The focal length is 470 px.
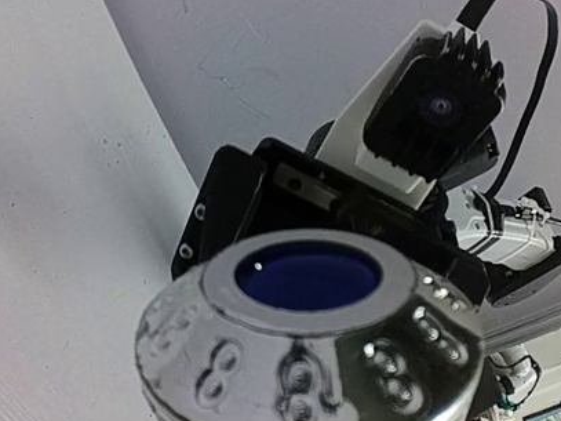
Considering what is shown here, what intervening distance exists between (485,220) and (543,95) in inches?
14.39

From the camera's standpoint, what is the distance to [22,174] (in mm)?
427

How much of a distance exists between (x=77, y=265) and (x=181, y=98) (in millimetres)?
356

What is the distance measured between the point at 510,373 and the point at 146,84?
1.90 m

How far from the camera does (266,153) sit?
0.20 metres

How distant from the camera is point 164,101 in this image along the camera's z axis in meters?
0.73

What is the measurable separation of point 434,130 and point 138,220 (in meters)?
0.48

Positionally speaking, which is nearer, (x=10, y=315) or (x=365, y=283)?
(x=365, y=283)

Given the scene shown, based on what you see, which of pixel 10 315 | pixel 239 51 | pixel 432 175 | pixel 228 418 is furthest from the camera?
pixel 239 51

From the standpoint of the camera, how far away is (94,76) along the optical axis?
1.918 feet

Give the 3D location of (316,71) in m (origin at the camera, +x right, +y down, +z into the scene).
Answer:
(0.052, -0.204, 0.665)

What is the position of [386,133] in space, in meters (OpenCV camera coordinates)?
(0.040, -0.029, 0.174)

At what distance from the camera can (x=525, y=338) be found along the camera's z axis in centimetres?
74.3

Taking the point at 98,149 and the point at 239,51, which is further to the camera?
the point at 239,51

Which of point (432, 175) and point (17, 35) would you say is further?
point (17, 35)

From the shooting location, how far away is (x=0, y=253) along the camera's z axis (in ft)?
1.23

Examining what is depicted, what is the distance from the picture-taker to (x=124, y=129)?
2.020 feet

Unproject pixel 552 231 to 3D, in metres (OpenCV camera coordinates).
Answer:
(0.275, 0.026, 0.422)

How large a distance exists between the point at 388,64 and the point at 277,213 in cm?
8.1

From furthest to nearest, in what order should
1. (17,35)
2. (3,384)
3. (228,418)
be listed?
(17,35), (3,384), (228,418)

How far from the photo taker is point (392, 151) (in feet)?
0.59

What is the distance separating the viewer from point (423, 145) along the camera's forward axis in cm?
17.2

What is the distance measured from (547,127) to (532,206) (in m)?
0.27
